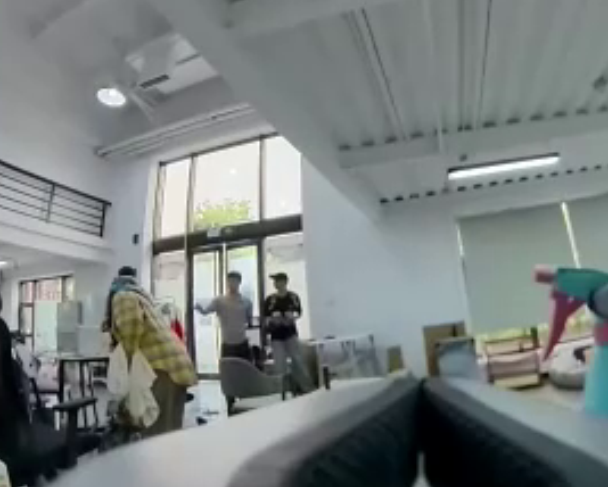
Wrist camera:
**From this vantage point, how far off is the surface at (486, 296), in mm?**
Approx. 4509 millimetres.

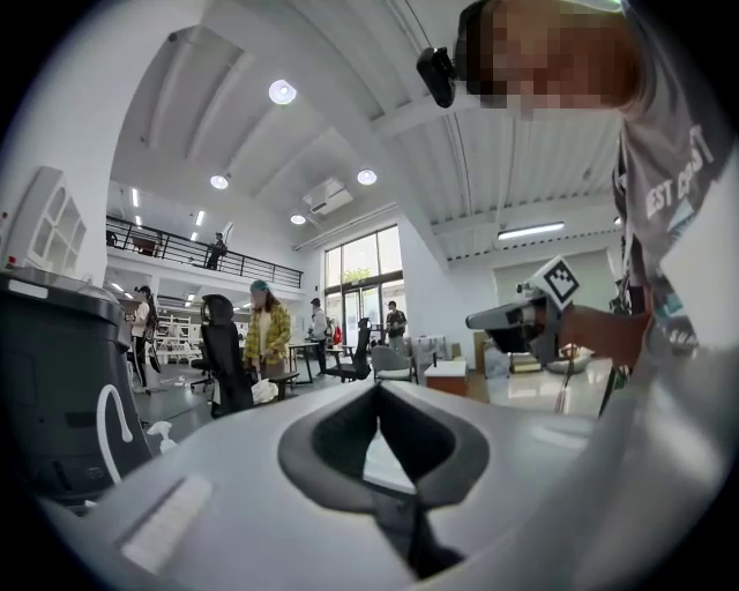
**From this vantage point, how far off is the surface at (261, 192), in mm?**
Approx. 5101 millimetres.

